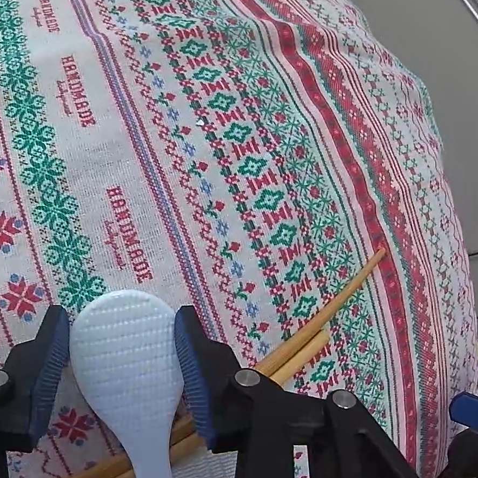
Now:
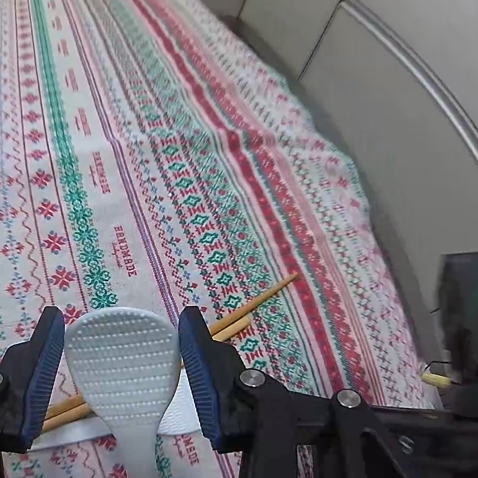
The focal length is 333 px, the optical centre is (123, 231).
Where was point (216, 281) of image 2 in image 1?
[284, 278]
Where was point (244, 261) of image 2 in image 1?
[320, 236]
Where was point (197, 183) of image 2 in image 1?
[242, 101]
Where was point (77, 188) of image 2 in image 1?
[37, 124]
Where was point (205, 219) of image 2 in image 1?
[261, 165]
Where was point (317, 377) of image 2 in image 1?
[392, 395]
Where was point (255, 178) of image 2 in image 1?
[323, 97]
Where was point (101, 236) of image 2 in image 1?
[85, 209]
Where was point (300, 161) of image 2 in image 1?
[373, 77]
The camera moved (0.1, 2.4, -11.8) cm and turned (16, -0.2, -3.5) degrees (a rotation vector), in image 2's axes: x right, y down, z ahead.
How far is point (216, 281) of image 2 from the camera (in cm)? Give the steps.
Same point in image 1: (284, 278)
Lens distortion: too large to triangulate
Estimated depth ≈ 24.3 cm
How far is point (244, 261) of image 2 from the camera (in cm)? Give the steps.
Same point in image 1: (320, 236)
Lens distortion: too large to triangulate
Estimated depth ≈ 25.8 cm
